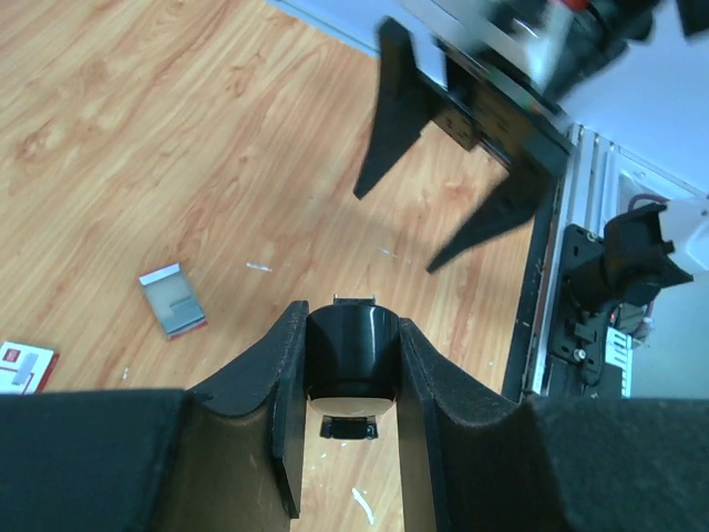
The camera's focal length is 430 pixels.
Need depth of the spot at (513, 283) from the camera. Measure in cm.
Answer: about 53.7 cm
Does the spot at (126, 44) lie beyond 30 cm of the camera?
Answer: yes
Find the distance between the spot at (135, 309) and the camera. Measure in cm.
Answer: about 40.1 cm
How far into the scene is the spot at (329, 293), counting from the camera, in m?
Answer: about 0.463 m
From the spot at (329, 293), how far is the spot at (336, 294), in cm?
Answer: about 0.8 cm
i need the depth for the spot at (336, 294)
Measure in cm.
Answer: about 46.6 cm
